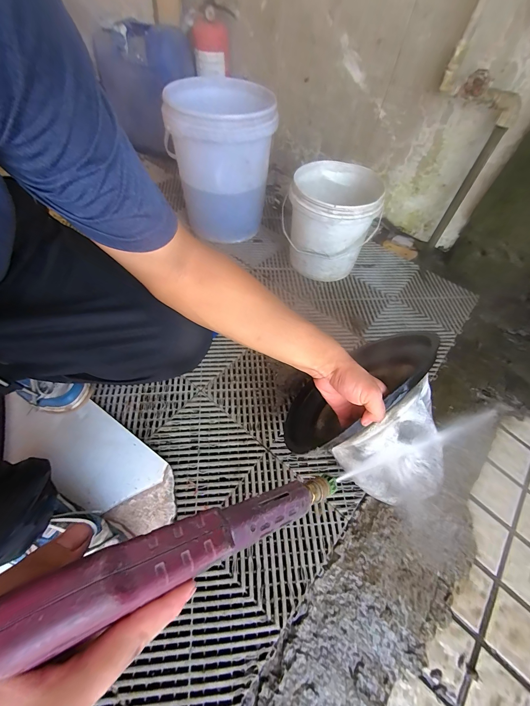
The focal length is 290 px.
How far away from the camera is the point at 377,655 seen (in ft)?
1.591

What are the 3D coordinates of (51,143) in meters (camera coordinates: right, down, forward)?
(-0.147, -0.145, 0.203)

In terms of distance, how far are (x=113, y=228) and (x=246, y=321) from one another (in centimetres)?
17.4

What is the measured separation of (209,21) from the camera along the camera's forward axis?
998 millimetres

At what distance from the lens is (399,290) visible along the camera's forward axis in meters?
0.919

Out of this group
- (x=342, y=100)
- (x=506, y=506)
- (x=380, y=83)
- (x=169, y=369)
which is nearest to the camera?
(x=169, y=369)

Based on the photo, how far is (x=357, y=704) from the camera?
1.482 feet

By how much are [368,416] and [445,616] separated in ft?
1.536

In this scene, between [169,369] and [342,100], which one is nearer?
[169,369]

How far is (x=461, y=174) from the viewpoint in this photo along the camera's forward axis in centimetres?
89.0

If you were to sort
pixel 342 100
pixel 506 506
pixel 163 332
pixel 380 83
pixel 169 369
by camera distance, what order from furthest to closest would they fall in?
pixel 342 100 → pixel 380 83 → pixel 506 506 → pixel 169 369 → pixel 163 332

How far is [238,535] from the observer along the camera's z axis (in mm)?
216

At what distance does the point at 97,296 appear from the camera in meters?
0.366

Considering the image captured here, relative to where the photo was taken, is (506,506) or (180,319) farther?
(506,506)

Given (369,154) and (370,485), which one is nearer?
(370,485)

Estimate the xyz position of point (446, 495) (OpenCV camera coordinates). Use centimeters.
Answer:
(38.3, 30.2, 62.1)

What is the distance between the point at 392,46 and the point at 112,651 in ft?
4.236

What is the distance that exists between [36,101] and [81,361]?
0.890ft

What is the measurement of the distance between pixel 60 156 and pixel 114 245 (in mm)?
84

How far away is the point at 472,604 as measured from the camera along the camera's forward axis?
1.819 ft

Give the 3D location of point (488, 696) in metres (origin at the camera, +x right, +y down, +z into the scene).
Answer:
(0.378, 0.581, 0.496)

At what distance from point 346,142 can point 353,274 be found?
0.503m

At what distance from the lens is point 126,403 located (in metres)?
0.654
